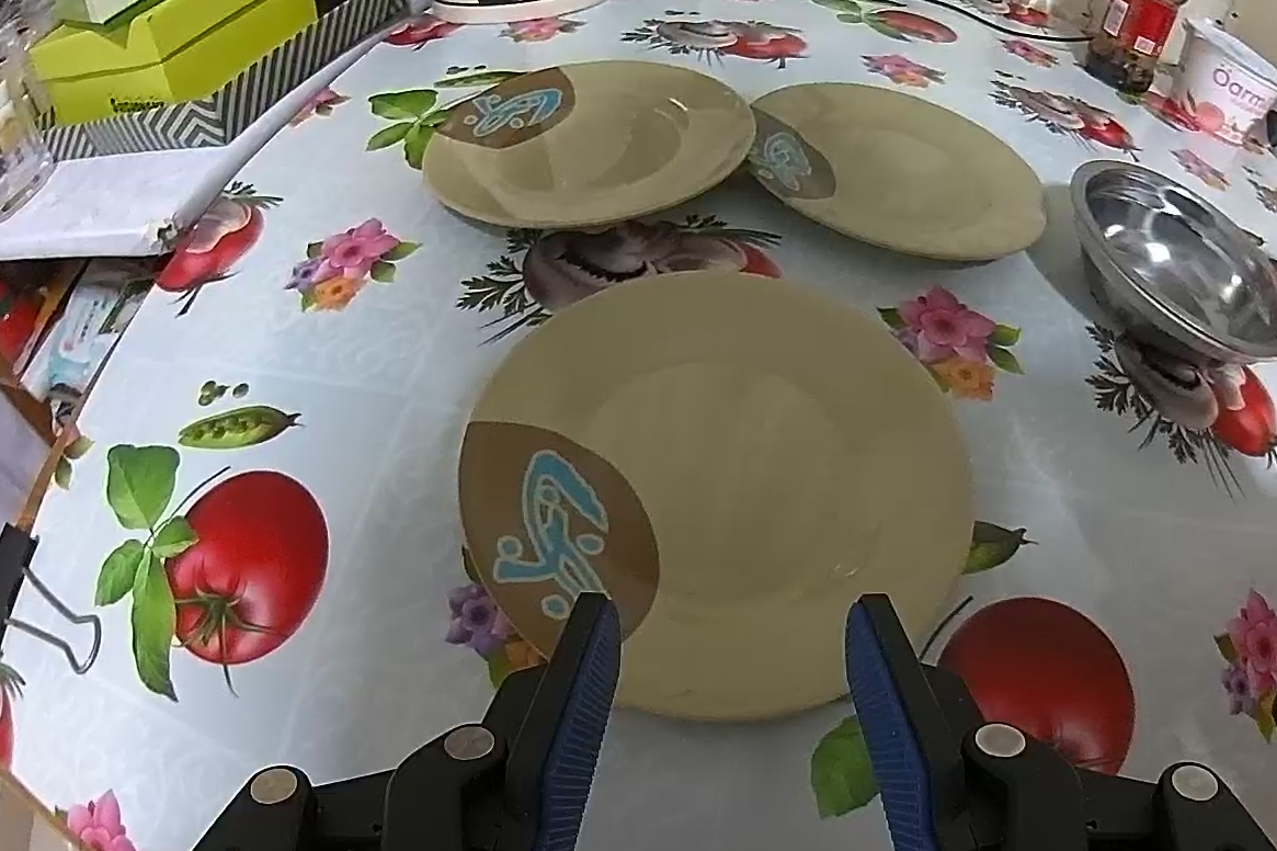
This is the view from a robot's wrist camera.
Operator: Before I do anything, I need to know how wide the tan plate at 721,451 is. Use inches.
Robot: Something like 5.8 in.
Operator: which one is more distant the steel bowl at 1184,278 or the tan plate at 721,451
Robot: The steel bowl is further.
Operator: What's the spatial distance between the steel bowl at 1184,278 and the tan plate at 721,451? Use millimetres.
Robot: ~262 mm
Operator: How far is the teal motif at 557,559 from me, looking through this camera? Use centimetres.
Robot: Close to 17.4 cm.
